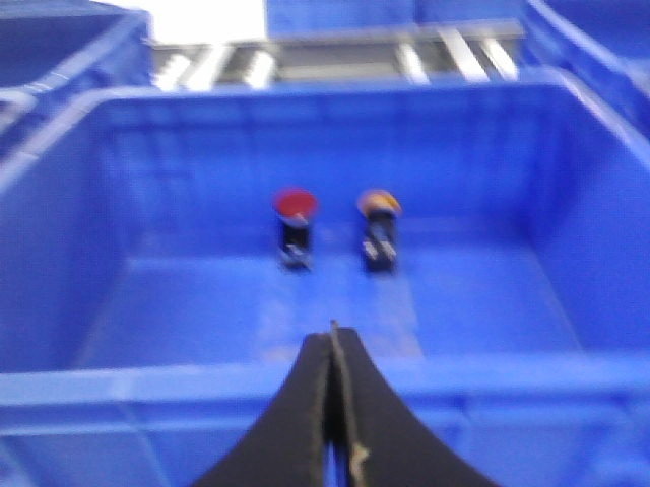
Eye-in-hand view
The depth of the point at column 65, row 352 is 15 in.
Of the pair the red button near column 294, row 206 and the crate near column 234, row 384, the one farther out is the red button.
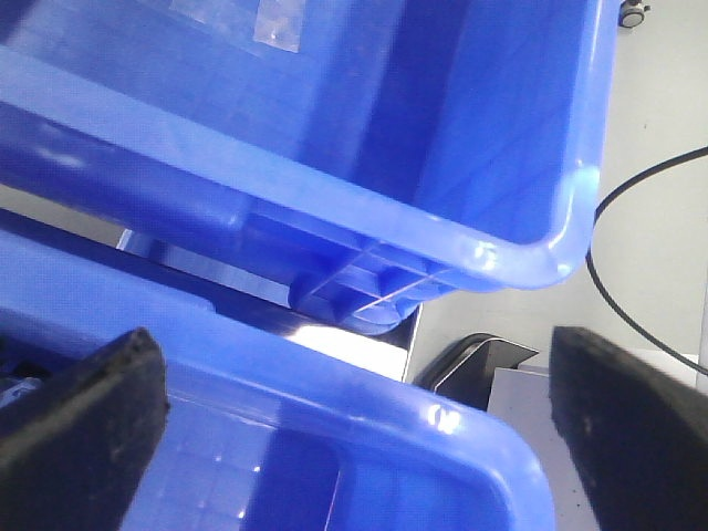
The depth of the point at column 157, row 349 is 4 in.
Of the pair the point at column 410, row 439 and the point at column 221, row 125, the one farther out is the point at column 221, row 125.
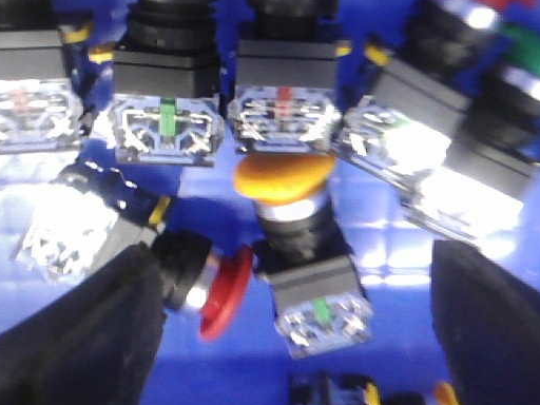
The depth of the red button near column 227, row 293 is 7 in.
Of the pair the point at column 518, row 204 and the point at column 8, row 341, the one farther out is the point at column 518, row 204.
